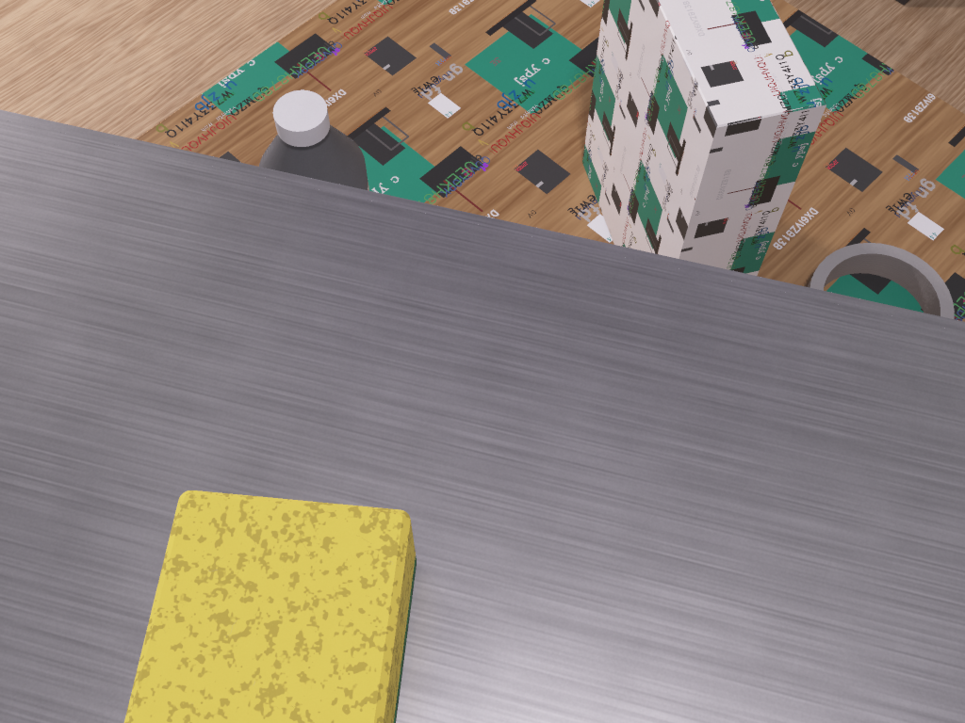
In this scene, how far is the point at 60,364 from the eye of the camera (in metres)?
0.350

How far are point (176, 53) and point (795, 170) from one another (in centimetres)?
151.4

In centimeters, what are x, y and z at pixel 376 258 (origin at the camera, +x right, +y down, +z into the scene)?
(-3.5, -3.4, 37.0)

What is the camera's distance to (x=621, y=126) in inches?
27.39

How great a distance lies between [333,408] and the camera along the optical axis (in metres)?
0.343

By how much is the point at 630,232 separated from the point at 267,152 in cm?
24.0

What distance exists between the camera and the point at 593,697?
0.302m

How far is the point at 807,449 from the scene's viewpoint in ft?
1.107

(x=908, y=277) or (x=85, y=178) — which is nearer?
(x=85, y=178)

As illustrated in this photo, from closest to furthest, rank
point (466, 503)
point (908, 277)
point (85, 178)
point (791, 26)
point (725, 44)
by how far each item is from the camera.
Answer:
1. point (466, 503)
2. point (85, 178)
3. point (725, 44)
4. point (908, 277)
5. point (791, 26)

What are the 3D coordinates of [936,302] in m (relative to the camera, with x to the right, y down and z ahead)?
(0.299, -0.039, 0.731)

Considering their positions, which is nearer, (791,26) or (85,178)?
(85,178)

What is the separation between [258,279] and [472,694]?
152 millimetres

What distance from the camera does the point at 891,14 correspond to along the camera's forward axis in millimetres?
1930

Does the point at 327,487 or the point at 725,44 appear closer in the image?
the point at 327,487

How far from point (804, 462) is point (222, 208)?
209 mm

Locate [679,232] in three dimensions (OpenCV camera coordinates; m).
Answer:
(0.113, -0.074, 0.632)

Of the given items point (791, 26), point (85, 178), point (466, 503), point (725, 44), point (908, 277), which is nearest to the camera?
point (466, 503)

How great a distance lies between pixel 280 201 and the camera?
0.381 m

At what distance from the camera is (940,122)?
2.721 feet

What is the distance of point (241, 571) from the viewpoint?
0.280m

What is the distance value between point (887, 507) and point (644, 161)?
37.7cm

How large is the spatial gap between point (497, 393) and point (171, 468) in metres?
0.101
